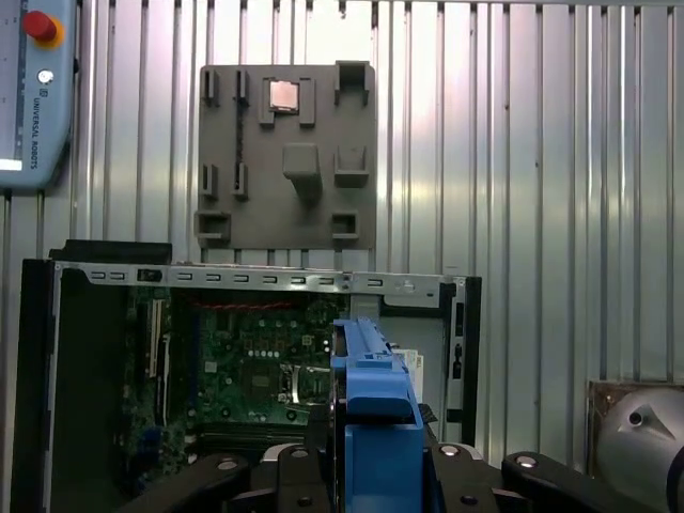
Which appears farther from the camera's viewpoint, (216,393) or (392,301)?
(216,393)

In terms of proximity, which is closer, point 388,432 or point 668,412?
point 388,432

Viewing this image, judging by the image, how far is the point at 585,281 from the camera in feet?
1.664

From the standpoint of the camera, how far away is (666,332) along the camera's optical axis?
0.506m

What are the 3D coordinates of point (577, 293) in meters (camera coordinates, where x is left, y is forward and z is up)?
(-0.287, 0.507, -0.039)

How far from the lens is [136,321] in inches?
18.96

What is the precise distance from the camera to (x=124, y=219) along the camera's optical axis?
1.661 feet

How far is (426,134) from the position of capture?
51.0cm

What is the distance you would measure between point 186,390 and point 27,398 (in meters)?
0.154

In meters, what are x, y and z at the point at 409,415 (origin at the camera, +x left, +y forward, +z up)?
(-0.020, 0.120, -0.044)

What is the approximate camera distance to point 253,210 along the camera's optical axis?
49.6cm

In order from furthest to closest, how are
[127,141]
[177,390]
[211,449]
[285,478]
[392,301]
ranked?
[127,141] > [211,449] > [177,390] > [392,301] > [285,478]

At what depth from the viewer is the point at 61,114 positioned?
18.68 inches

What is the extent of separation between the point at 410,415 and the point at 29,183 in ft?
1.734

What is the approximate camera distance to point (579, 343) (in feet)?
1.658

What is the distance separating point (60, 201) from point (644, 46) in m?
0.736

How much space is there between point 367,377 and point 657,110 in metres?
0.585

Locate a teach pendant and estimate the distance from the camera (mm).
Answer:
(39,96), 474 mm
